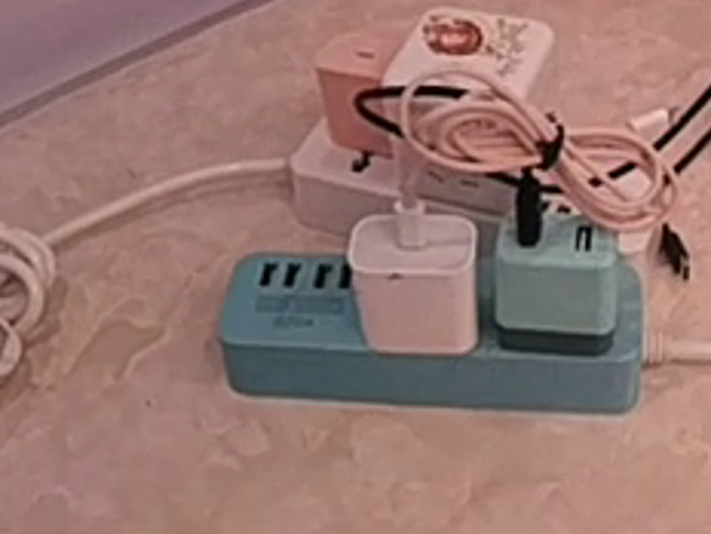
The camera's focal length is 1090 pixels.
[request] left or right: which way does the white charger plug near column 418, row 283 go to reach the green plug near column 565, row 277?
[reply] Right
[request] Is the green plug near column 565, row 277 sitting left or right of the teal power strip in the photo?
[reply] Right
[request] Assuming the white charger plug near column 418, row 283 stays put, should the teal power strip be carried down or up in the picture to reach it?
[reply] Up
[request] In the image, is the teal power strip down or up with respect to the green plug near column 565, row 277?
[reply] Down
